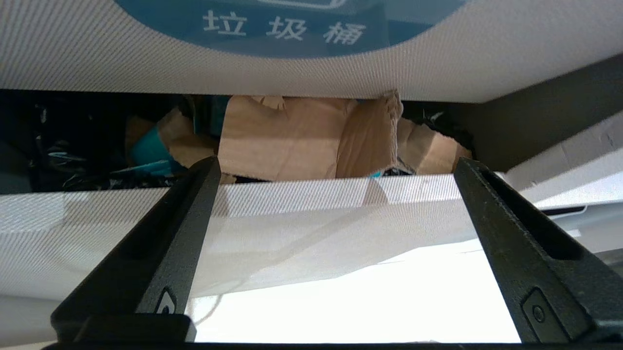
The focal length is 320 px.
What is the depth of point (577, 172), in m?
0.175
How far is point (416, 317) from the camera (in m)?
0.723
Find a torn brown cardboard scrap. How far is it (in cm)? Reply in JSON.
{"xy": [347, 127], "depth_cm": 21.2}
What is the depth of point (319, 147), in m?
0.209
